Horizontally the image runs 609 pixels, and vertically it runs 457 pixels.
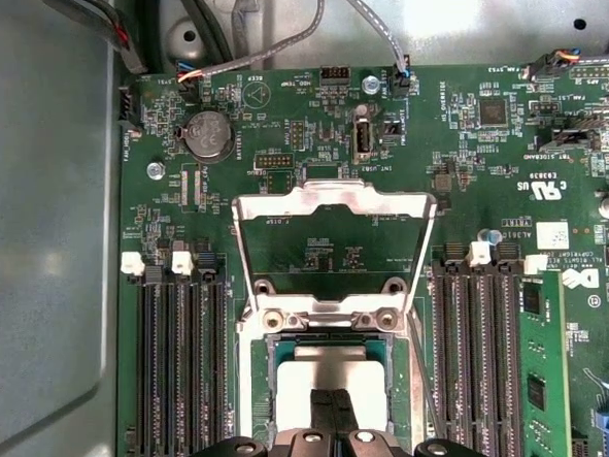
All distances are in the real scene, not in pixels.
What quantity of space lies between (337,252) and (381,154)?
46 millimetres

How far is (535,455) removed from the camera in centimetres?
15.2

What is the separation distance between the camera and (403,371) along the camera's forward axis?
0.168 metres

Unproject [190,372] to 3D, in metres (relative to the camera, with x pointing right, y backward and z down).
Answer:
(-0.048, -0.169, 0.060)

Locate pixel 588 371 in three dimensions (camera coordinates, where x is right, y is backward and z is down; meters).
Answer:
(0.117, -0.166, 0.059)

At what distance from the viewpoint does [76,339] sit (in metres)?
0.149

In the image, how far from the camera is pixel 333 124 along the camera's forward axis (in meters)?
0.178

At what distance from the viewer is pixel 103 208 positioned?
0.171 m

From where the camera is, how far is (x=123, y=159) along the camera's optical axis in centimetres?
18.0

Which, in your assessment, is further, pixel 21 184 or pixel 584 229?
pixel 584 229

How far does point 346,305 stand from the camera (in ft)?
0.535

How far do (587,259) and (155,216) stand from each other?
185 millimetres

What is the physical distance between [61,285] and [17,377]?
3.3cm

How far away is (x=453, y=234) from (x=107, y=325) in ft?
0.494

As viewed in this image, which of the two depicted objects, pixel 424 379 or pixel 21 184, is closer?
pixel 21 184

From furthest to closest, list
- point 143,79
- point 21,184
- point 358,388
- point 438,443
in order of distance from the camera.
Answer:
point 143,79, point 358,388, point 21,184, point 438,443

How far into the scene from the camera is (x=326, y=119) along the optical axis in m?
0.178

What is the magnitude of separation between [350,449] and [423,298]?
0.267ft

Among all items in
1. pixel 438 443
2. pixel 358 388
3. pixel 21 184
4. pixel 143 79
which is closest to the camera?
pixel 438 443

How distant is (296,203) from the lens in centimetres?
12.5

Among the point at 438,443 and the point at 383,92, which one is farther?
the point at 383,92

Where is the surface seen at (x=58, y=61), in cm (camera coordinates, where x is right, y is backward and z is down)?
(-8.7, -14.2, -5.9)

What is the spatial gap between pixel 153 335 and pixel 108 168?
0.074 metres
